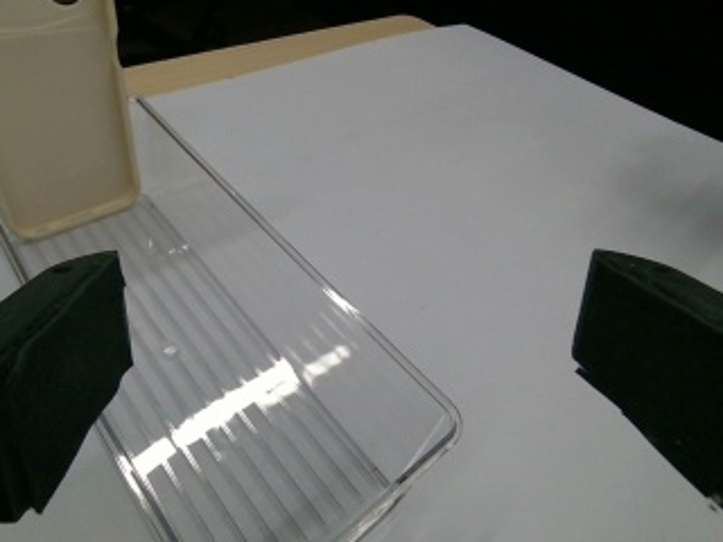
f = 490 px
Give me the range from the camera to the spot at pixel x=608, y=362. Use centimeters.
9.1 centimeters
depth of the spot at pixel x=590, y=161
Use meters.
0.481 meters
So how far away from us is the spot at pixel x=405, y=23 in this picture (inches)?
27.7 inches
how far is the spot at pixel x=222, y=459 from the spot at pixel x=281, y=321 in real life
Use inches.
3.3 inches
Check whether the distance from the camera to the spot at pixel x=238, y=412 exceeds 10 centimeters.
Yes
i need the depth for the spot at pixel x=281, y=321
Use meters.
0.275 meters
